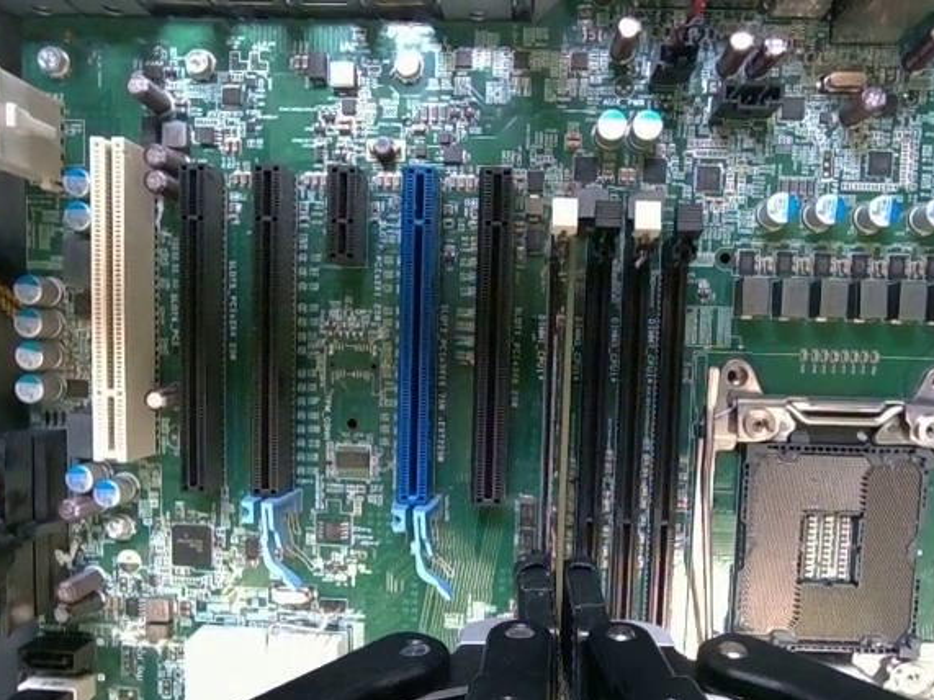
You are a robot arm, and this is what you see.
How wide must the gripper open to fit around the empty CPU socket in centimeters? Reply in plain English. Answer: The width of the empty CPU socket is 4.7 cm.
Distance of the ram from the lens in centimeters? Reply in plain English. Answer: Along the camera's viewing axis, the ram is 18.0 cm out.
